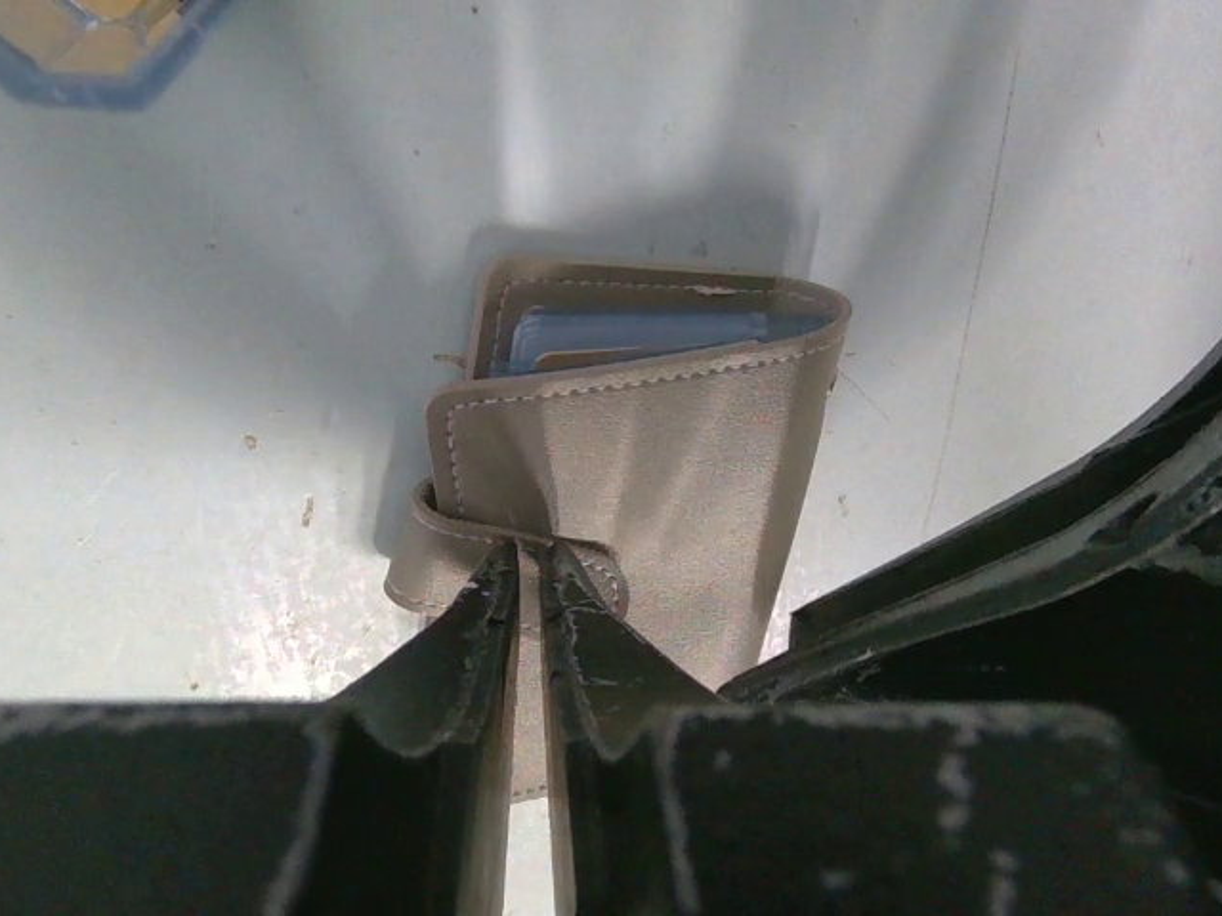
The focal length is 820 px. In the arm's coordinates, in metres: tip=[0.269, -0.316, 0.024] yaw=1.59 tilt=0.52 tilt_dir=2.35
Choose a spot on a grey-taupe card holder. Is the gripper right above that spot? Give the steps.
Grey-taupe card holder: at (638, 457)
Spot straight below the gripper: (493, 515)
Offset right in the picture ≈ 0.023 m
Offset up in the picture ≈ 0.017 m
Picture right, in the arm's axes = (cos(yaw), sin(yaw)) = (cos(1.59), sin(1.59)) = (-0.019, 1.000)
Picture up, in the arm's axes = (-sin(yaw), cos(yaw)) = (-1.000, -0.019)
Move = offset right * picture right + offset up * picture up = 0.023 * (-0.019, 1.000) + 0.017 * (-1.000, -0.019) = (-0.017, 0.023) m
Goal = tip + move = (0.269, -0.316) + (-0.017, 0.023) = (0.252, -0.293) m
Distance to move = sqrt((-0.017)^2 + 0.023^2) = 0.029 m
Lined up (within 0.02 m)? 0.029 >= 0.02, so no
